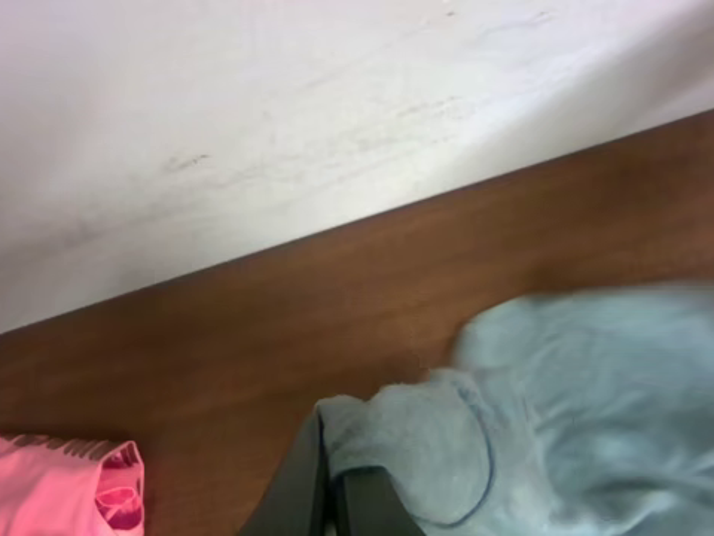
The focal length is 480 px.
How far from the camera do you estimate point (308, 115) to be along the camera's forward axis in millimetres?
359

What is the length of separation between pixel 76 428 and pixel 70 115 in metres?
0.33

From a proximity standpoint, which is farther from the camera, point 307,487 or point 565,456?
point 565,456

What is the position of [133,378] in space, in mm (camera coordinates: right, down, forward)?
(-232, 115, 490)

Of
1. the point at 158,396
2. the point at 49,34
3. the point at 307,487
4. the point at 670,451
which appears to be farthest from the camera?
the point at 158,396

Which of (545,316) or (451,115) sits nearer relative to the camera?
(451,115)

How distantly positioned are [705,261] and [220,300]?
0.47 meters

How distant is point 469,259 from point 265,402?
0.24 m

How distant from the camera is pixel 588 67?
401mm

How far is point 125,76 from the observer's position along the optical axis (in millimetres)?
285

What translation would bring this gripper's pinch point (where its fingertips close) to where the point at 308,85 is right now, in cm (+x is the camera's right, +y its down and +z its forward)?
(-2.8, -16.0, 23.8)

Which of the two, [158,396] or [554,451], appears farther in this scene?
[158,396]

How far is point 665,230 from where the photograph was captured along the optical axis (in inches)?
18.50

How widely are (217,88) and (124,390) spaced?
0.34 meters

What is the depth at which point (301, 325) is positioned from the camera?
486mm

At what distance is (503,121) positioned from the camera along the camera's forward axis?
17.04 inches

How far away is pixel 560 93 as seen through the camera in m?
0.42

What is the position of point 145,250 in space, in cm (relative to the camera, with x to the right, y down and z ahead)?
(-20.8, -1.7, 46.3)

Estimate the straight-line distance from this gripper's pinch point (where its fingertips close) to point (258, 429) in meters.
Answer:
0.39

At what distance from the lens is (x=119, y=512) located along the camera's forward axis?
0.42m

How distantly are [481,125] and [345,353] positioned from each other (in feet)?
0.80

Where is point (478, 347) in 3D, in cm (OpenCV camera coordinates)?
(11.2, 7.4, 45.3)

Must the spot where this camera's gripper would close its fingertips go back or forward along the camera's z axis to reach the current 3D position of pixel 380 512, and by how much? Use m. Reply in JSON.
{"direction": "back", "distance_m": 0.036}

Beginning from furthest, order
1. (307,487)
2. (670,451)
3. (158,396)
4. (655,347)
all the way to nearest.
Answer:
(158,396) > (655,347) > (670,451) > (307,487)

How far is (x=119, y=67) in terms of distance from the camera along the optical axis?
27.9 centimetres

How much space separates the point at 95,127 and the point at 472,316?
0.35 metres

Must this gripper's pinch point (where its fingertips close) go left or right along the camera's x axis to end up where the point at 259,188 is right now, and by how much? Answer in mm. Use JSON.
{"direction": "left", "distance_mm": 81}
